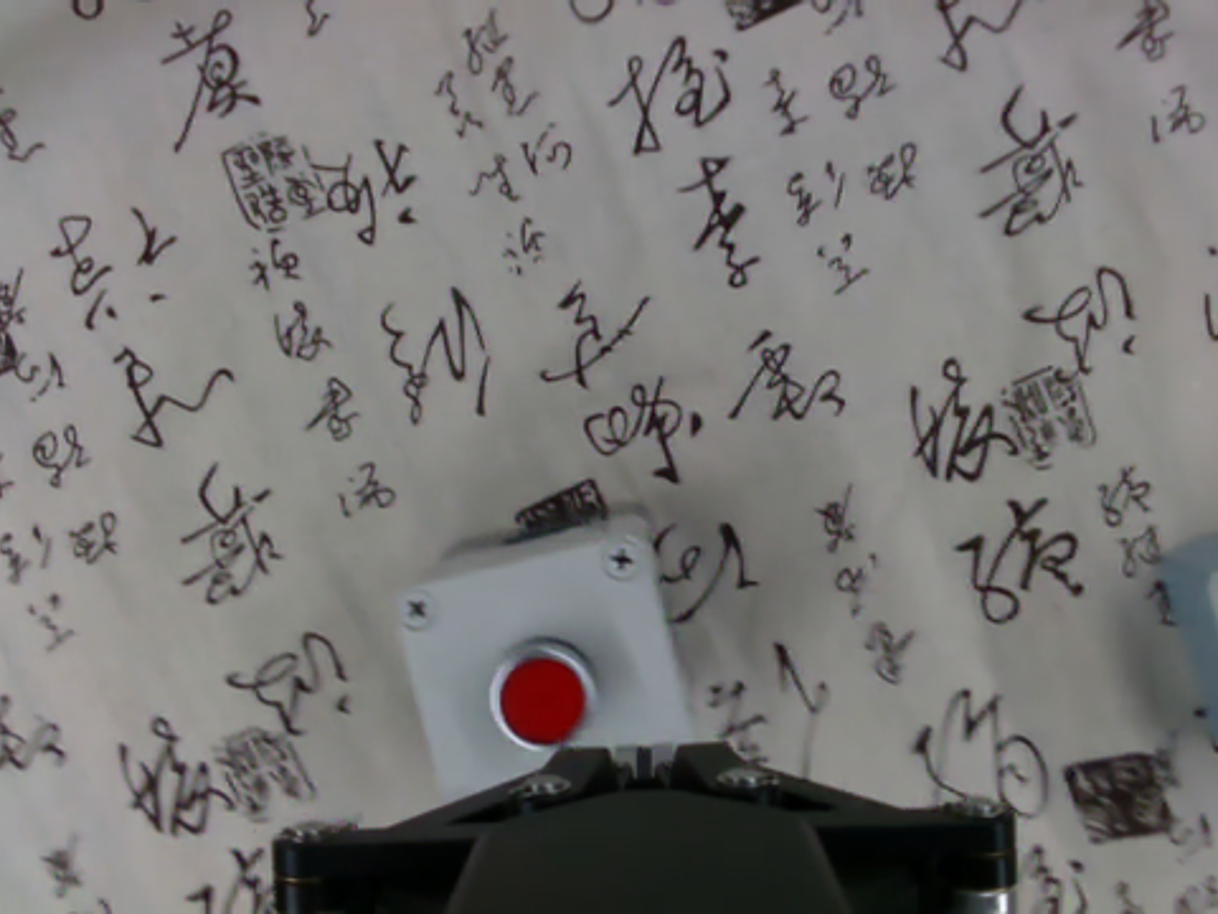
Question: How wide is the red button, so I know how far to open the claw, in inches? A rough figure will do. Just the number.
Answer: 1

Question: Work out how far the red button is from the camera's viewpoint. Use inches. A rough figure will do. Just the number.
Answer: 12

